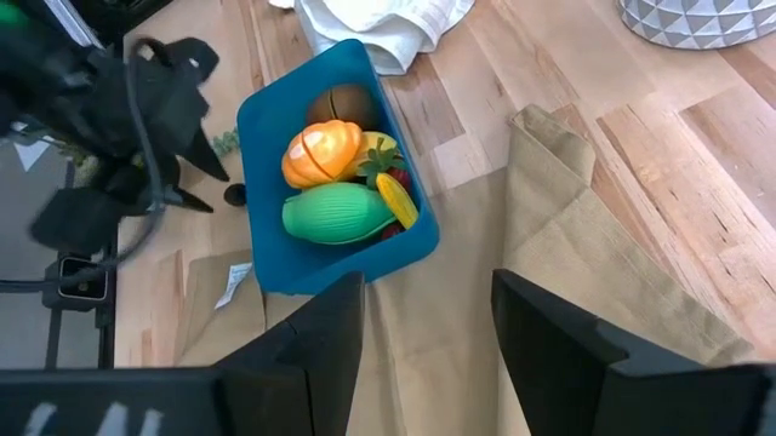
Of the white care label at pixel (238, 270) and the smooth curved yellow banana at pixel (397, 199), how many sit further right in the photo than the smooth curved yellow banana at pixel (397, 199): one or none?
none
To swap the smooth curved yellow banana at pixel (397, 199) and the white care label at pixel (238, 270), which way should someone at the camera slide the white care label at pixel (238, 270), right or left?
right
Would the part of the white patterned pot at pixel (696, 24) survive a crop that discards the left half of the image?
yes
